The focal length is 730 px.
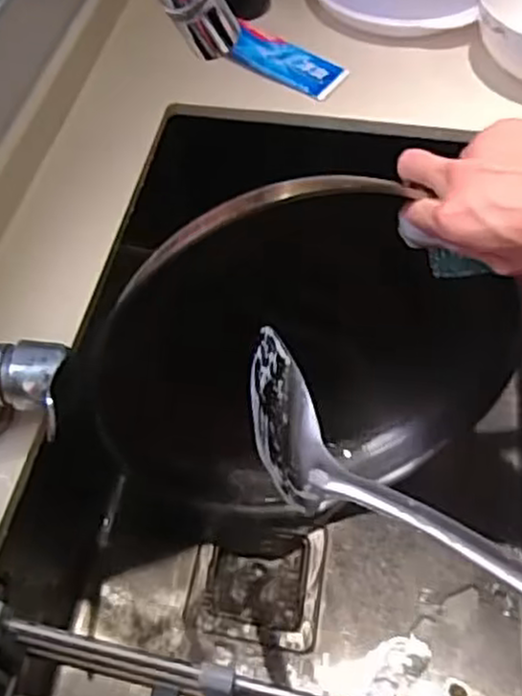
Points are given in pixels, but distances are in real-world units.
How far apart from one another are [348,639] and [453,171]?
41.5 centimetres

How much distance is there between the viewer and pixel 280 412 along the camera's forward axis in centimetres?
39.4

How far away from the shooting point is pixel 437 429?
2.083 ft

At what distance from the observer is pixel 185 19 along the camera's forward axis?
0.301m

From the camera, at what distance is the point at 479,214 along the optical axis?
421 mm

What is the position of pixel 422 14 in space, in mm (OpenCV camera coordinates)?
(161, -334, 715)

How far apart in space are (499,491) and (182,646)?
12.75 inches

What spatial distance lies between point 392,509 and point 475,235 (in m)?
0.169

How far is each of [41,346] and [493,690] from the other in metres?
0.459

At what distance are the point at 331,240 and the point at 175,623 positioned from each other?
35.8 cm

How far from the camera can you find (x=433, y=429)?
63.5cm

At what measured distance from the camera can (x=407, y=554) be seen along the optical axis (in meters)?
0.691

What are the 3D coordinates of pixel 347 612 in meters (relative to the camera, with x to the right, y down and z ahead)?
(0.073, 0.226, 0.667)

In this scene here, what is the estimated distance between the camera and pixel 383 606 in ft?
2.197

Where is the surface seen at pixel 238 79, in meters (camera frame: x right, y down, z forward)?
(-0.022, -0.266, 0.699)

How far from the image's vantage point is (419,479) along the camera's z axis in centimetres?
71.5

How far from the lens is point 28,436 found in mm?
494

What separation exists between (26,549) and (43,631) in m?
0.247
